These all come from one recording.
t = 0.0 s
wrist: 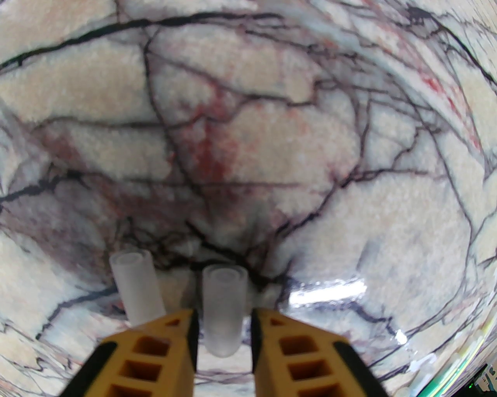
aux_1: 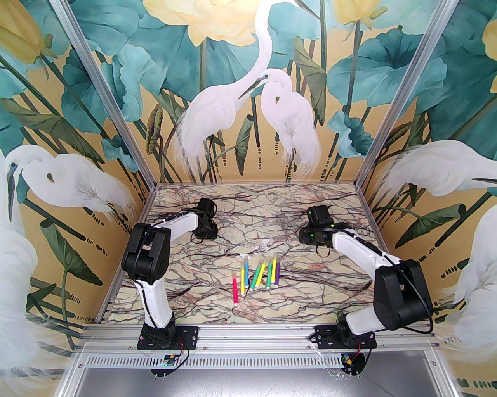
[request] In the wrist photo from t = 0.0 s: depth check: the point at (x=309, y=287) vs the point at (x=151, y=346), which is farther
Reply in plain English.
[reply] Depth comparison of the point at (x=309, y=287) and the point at (x=151, y=346): the farther is the point at (x=309, y=287).
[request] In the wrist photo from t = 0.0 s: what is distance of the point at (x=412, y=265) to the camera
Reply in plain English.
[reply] The point at (x=412, y=265) is at a depth of 96 mm.
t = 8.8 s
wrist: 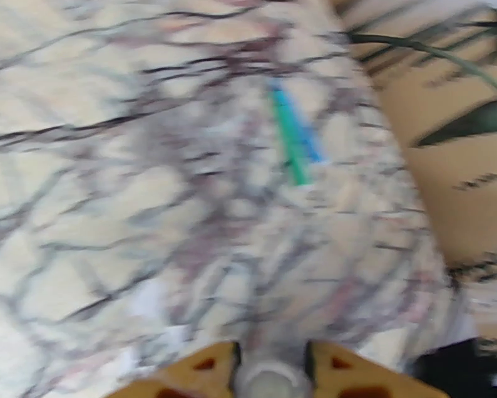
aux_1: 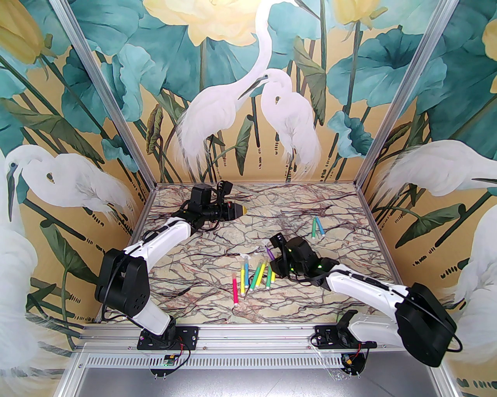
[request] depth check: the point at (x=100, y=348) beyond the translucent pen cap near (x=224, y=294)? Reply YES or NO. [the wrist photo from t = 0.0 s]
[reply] NO
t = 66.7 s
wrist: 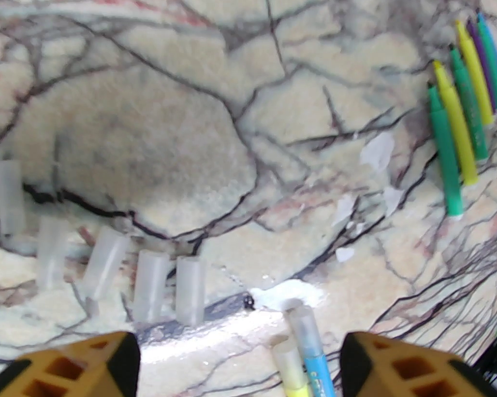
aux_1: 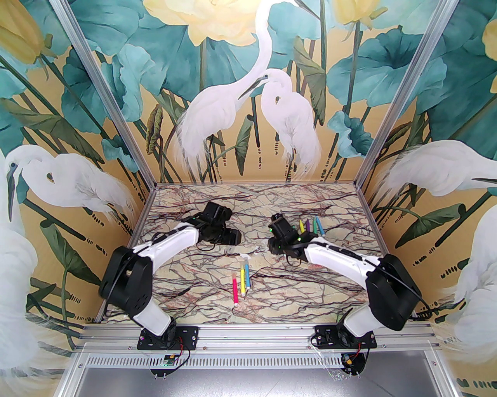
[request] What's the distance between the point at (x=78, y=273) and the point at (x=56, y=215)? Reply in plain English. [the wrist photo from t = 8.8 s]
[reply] The real-world distance between the point at (x=78, y=273) and the point at (x=56, y=215) is approximately 43 mm.
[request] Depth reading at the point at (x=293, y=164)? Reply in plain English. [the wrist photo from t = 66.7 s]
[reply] The scene depth at the point at (x=293, y=164) is 187 mm.
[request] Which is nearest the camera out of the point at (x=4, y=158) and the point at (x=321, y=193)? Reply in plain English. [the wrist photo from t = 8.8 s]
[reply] The point at (x=4, y=158) and the point at (x=321, y=193) differ in depth, and the closer of them is the point at (x=4, y=158).
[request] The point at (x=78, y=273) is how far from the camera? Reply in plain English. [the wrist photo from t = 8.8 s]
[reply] The point at (x=78, y=273) sits 271 mm from the camera.
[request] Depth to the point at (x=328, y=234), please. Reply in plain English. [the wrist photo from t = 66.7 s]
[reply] The picture puts the point at (x=328, y=234) at a depth of 200 mm.
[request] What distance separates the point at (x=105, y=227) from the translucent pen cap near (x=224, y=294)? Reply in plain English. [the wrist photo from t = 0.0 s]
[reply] The actual distance between the point at (x=105, y=227) and the translucent pen cap near (x=224, y=294) is close to 49 mm.
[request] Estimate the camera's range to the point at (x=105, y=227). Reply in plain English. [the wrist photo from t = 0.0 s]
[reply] The distance between the lens and the point at (x=105, y=227) is 88 mm.
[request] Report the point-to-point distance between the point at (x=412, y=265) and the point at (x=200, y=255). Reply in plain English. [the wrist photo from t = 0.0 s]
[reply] The real-world distance between the point at (x=412, y=265) and the point at (x=200, y=255) is approximately 102 mm.
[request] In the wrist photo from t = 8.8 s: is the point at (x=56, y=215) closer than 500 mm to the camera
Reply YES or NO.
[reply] YES
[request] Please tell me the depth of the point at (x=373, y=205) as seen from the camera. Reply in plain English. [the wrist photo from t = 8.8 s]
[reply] The point at (x=373, y=205) sits 560 mm from the camera.
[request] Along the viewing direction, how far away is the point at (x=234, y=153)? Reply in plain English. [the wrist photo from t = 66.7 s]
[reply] The depth of the point at (x=234, y=153) is 174 mm.
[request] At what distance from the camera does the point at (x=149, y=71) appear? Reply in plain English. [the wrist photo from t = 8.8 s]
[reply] Seen from the camera, the point at (x=149, y=71) lies at a depth of 358 mm.
